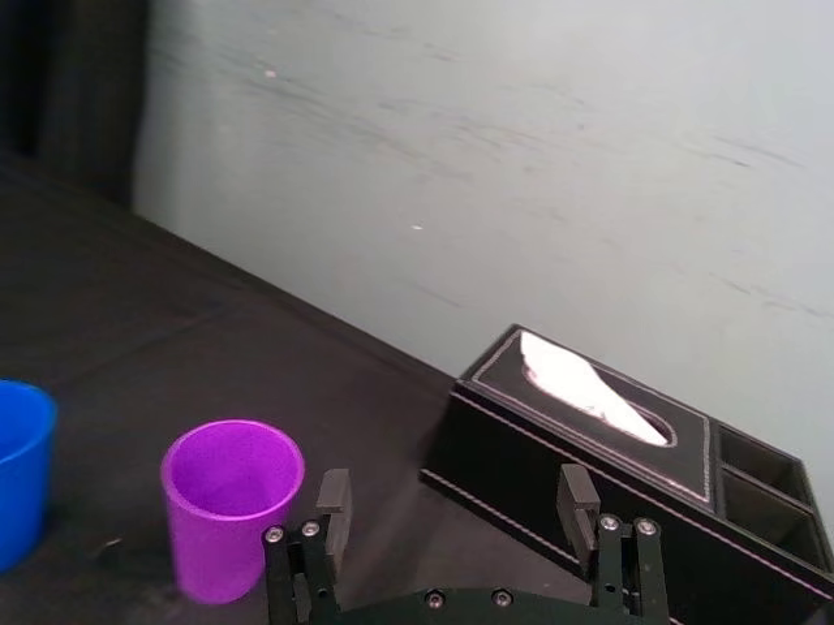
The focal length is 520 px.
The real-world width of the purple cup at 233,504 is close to 0.06 m.
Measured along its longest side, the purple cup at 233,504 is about 0.09 m.
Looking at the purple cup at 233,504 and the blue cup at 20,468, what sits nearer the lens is the blue cup.
